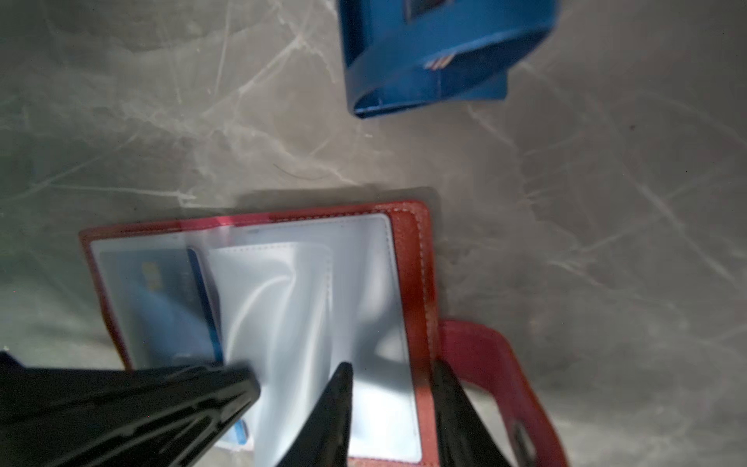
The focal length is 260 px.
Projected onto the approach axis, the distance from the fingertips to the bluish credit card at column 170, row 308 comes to 0.03 meters.
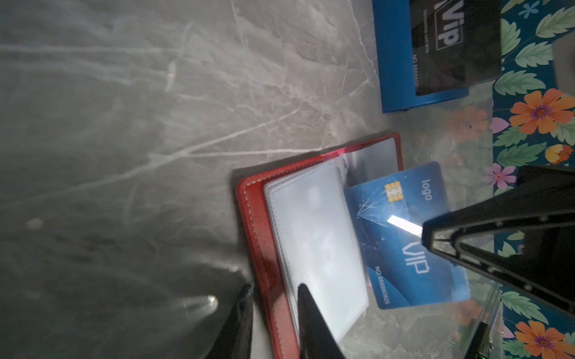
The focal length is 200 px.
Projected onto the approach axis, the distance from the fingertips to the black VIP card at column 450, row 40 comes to 0.11 meters.
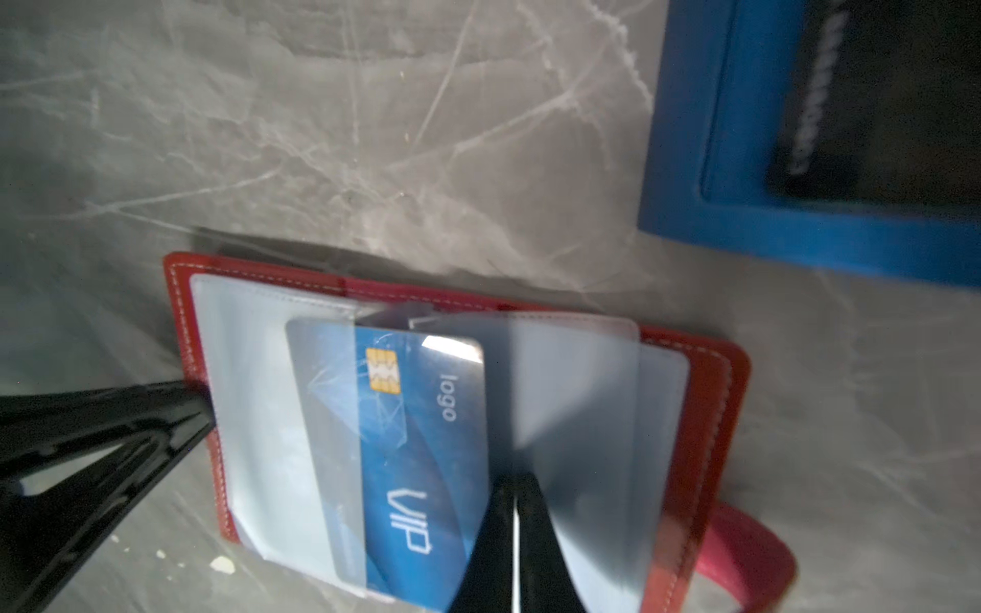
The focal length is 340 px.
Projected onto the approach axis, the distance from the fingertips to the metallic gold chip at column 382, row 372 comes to 0.01 meters.
